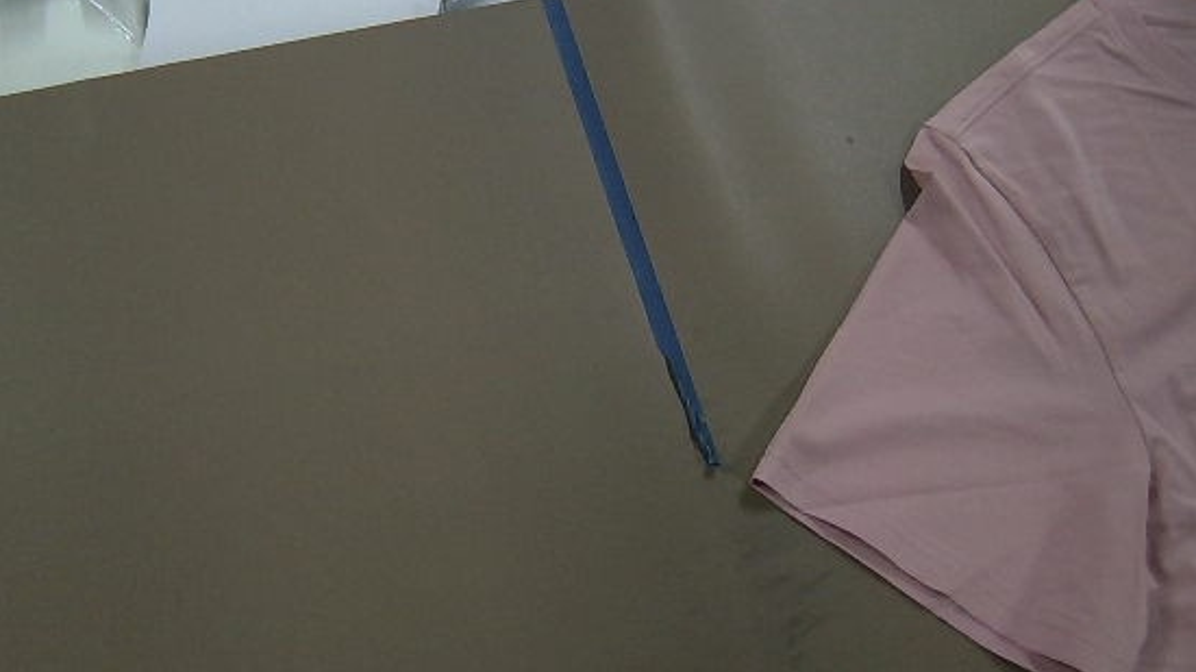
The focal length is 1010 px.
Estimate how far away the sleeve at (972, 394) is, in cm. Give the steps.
True size ≈ 14.9 cm
Edges: (839, 330), (1148, 480)
Size in pixels = √((1148 - 839)² + (480 - 330)²) = 343 px
Distance from the camera = focal length · true size / size in pixels = 1010 · 14.9 / 343 = 43.9 cm
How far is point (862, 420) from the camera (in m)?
0.45
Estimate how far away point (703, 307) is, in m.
0.46
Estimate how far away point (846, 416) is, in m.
0.45
